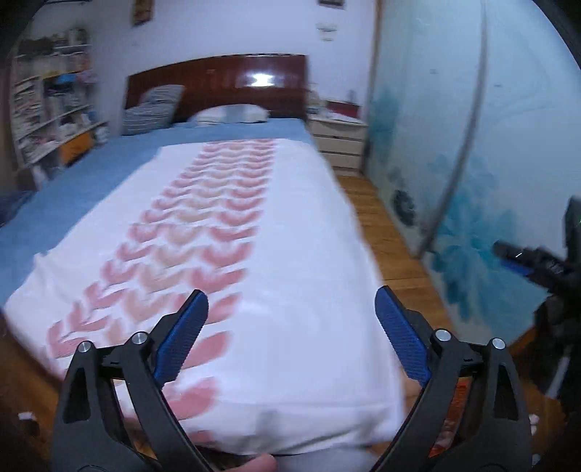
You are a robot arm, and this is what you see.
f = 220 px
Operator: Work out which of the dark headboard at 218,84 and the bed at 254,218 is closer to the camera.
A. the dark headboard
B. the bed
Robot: B
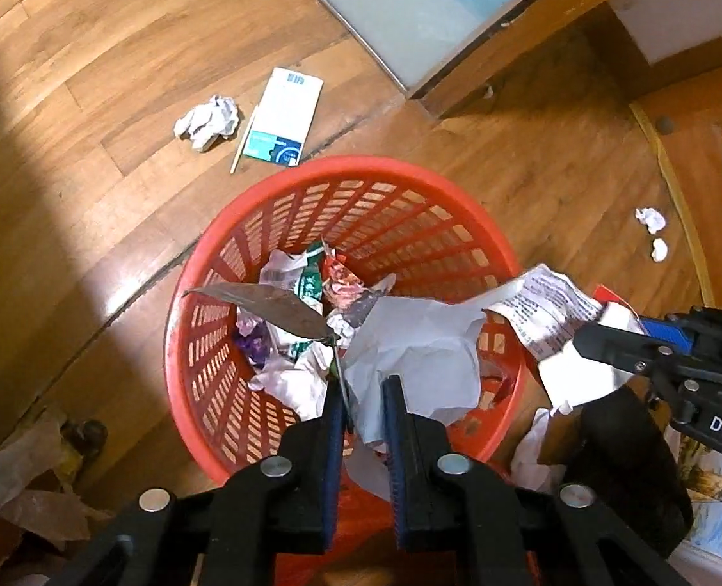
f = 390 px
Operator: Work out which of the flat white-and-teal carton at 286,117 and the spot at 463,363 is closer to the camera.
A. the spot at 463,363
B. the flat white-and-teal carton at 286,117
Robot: A
